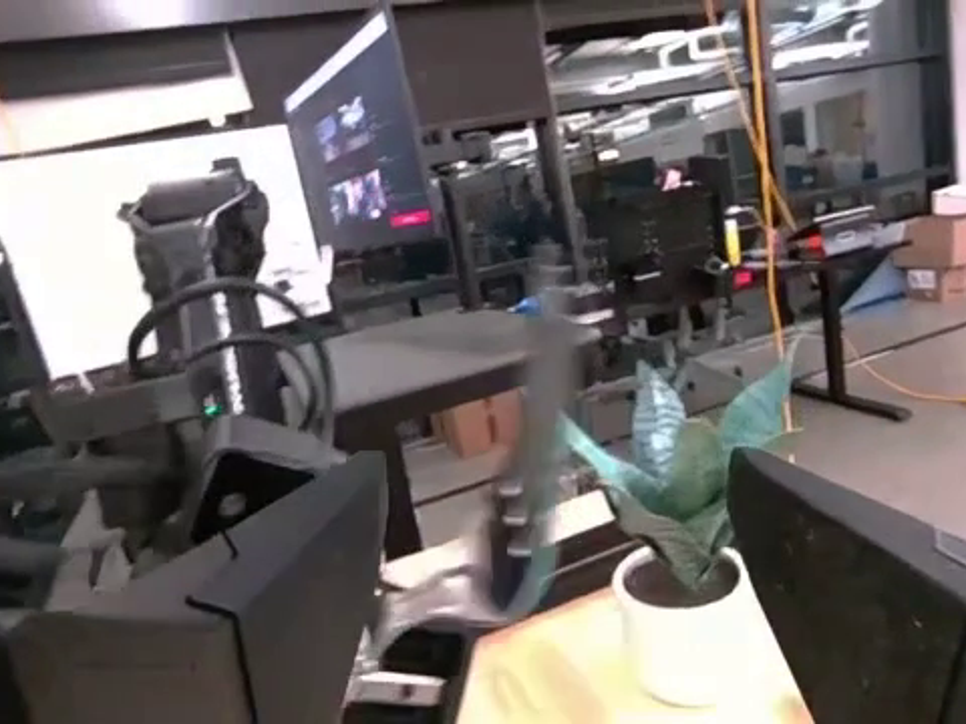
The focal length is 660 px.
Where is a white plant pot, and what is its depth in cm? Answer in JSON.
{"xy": [685, 642], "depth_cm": 42.8}
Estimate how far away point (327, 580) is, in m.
0.08
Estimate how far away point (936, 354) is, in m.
3.32
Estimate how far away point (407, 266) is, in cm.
328.7
